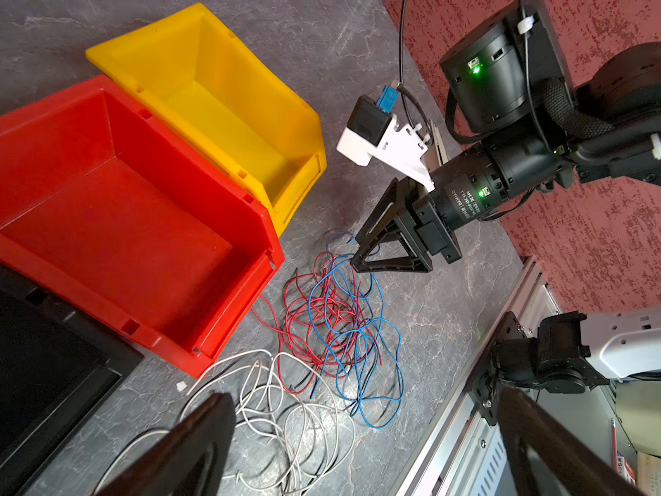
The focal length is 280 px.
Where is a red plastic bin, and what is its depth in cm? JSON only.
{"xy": [106, 211], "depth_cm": 23.3}
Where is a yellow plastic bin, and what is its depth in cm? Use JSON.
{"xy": [183, 64], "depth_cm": 27.8}
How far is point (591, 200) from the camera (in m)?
0.572
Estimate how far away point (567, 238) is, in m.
0.627
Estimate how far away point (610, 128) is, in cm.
17.9
